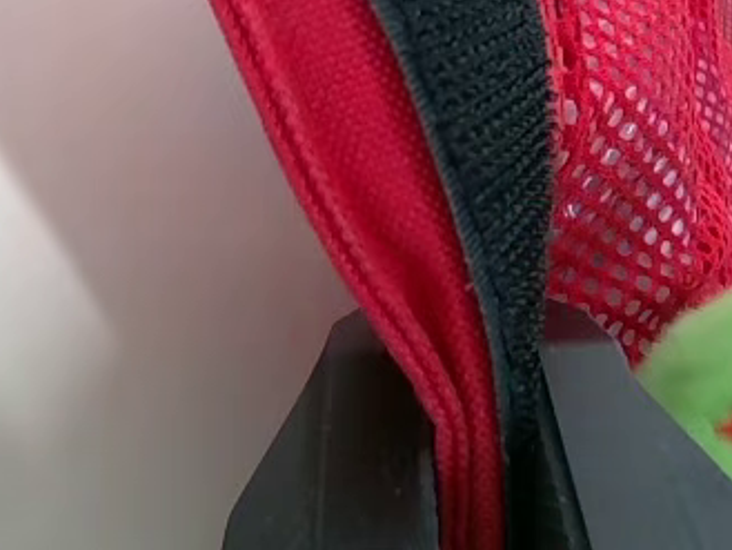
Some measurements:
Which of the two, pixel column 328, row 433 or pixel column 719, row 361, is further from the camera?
pixel column 719, row 361
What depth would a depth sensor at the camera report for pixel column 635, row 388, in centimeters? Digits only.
6.8
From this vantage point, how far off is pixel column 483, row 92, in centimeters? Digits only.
6.8
